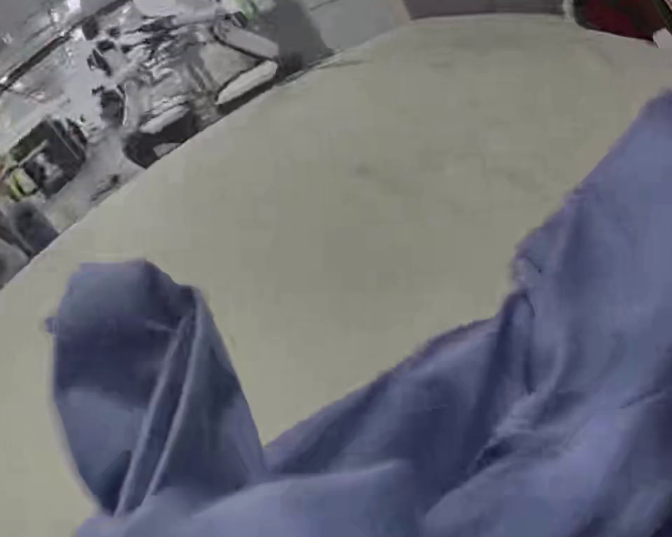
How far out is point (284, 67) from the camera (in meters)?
2.62

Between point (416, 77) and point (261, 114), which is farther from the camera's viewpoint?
point (261, 114)

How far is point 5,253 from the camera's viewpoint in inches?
38.28

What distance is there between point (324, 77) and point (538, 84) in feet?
1.57

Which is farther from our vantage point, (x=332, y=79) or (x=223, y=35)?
(x=223, y=35)

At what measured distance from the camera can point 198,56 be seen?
325.7cm

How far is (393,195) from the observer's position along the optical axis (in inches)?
12.84

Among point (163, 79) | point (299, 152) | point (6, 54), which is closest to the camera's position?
point (299, 152)

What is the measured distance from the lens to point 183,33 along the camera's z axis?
2.48m

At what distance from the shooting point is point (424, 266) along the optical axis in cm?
24.9

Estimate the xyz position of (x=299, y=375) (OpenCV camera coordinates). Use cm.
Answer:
(-1.9, 5.9, 21.3)

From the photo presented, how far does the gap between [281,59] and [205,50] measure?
3.373ft

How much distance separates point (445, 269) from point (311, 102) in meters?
0.52

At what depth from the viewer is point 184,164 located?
690 millimetres

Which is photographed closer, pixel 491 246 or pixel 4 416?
pixel 491 246

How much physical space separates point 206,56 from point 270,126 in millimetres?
3293

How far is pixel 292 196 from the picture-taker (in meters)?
0.39

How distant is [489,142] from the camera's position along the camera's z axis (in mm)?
343

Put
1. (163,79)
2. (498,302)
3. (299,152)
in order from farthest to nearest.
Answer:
(163,79), (299,152), (498,302)

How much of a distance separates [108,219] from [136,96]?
3108 mm

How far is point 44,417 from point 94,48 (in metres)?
3.53

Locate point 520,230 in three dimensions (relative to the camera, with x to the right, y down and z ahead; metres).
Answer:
(0.118, -0.029, 0.244)

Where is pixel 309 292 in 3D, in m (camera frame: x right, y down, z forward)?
(-0.018, 0.016, 0.268)
